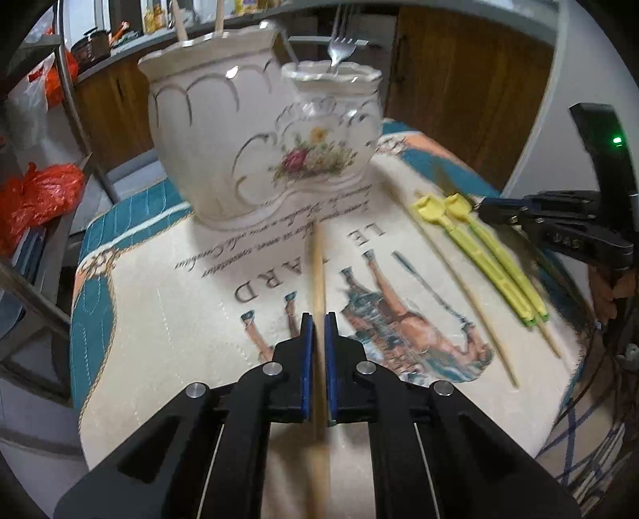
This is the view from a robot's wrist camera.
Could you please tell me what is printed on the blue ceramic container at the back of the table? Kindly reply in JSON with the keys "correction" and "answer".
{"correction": "The ceramic container is white, not blue.", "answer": "A bunch of colourful flowers with green leaves"}
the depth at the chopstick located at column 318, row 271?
15.1 centimetres.
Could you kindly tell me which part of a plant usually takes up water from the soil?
The roots usually take up water from the soil.
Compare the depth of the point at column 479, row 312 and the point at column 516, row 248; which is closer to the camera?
The point at column 479, row 312.
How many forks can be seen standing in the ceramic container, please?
One fork
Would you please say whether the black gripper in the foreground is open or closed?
Closed, or nearly so
